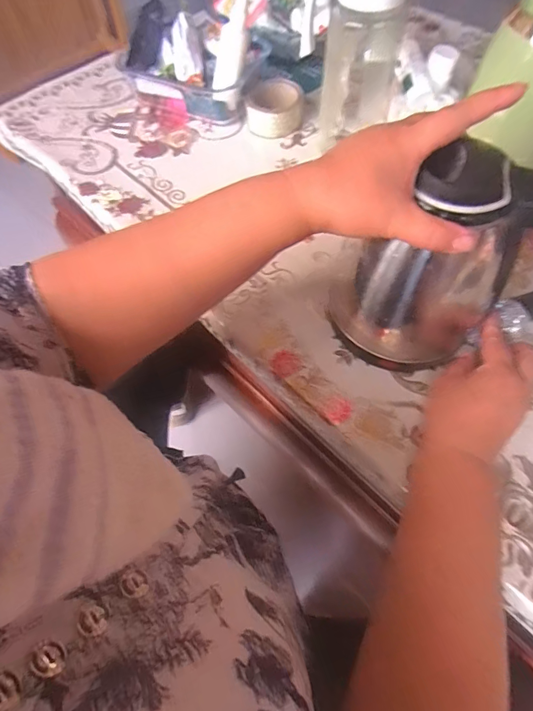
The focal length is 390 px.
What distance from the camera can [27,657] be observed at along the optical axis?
15.5 centimetres

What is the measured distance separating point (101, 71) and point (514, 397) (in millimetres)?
828

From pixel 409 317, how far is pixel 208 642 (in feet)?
1.002

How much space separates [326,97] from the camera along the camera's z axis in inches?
21.47

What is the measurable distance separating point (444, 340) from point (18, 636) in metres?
0.370

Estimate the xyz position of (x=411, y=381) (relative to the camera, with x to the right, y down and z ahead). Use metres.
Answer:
(0.151, 0.027, 0.409)

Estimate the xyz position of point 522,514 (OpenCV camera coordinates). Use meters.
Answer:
(0.225, 0.140, 0.345)

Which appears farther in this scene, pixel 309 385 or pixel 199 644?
pixel 309 385

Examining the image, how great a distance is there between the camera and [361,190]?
0.851ft

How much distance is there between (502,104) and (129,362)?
323 mm

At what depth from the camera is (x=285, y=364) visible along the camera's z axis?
0.417 metres

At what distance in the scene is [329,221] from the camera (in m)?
0.274

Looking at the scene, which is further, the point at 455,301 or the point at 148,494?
the point at 455,301

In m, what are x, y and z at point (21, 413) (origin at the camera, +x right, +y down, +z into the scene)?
(-0.114, 0.027, 0.183)

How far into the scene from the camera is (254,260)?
0.970ft

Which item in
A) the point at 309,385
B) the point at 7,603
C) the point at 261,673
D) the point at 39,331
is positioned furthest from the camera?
the point at 309,385

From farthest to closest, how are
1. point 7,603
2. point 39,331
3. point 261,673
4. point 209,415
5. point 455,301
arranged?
point 209,415, point 455,301, point 39,331, point 261,673, point 7,603

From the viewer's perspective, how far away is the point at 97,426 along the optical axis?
8.76 inches

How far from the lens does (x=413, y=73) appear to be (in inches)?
20.14

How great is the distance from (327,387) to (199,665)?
266mm

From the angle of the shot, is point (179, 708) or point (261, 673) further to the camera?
point (261, 673)

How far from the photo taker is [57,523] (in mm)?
173

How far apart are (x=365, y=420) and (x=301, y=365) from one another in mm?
86
